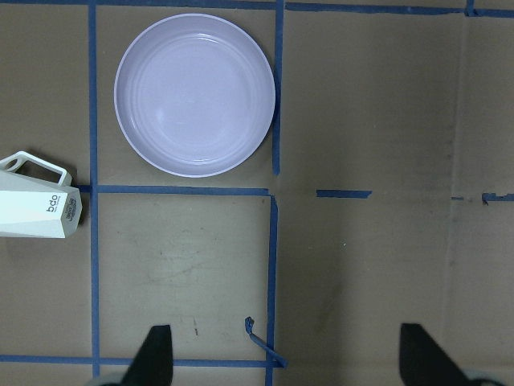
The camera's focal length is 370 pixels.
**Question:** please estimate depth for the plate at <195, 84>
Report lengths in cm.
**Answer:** 47.9 cm

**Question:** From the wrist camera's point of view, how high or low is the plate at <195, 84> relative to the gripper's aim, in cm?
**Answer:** up: 16.4 cm

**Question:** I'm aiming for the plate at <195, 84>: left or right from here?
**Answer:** left

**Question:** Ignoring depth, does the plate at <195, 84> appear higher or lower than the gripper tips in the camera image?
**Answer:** higher

